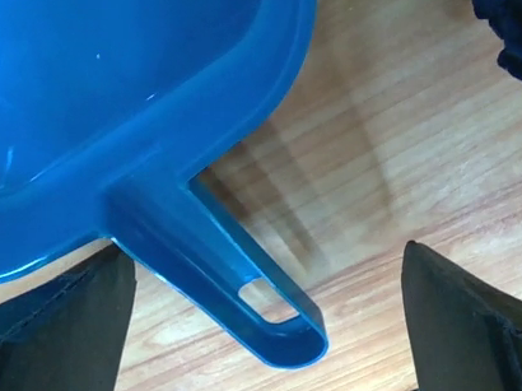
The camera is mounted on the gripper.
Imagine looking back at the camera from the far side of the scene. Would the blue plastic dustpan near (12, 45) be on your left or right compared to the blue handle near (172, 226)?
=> Right
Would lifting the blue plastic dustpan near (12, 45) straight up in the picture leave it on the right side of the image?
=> No
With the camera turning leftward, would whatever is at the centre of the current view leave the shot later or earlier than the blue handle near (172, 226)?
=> Earlier
